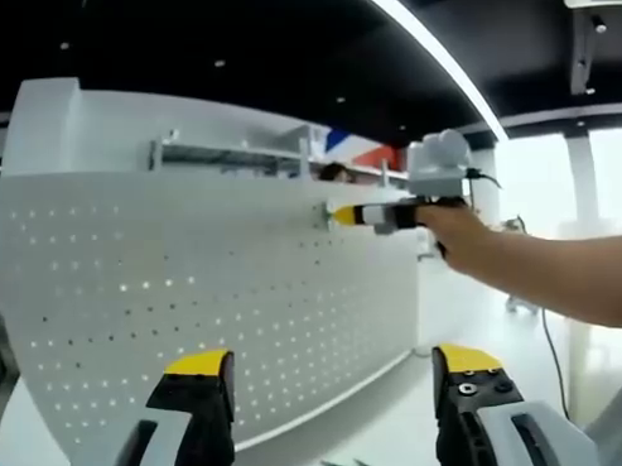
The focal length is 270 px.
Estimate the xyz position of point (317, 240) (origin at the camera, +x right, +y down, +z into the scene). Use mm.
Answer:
(9, 11, 382)

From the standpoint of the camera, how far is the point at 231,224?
0.987 feet

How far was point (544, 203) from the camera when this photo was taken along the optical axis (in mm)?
3352

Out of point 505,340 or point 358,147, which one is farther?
point 358,147

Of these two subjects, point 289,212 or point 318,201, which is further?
point 318,201

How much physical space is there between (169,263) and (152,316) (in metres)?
0.061

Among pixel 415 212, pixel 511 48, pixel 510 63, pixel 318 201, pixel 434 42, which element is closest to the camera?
pixel 415 212

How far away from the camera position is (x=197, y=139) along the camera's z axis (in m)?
2.576

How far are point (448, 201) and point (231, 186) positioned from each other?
246 millimetres

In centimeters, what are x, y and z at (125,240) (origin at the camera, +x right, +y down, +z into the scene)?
(-18.7, 0.9, 22.3)

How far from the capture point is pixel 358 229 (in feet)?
1.437

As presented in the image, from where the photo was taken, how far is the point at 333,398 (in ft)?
1.302

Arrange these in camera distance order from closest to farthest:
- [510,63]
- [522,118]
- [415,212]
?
[415,212] → [510,63] → [522,118]

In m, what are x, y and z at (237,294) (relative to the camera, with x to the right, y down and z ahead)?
(-0.087, 0.073, 0.303)

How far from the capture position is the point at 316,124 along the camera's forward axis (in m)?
3.624

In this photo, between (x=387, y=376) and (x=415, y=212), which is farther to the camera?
(x=387, y=376)

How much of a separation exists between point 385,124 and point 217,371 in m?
4.360

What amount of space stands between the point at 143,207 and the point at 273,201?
16.0cm

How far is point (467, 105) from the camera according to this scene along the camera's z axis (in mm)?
3329

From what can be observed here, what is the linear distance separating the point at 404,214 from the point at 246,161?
2.683m

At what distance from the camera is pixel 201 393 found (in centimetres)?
7.6

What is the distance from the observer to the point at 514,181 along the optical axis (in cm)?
383.3

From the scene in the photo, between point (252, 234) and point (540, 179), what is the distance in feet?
17.113
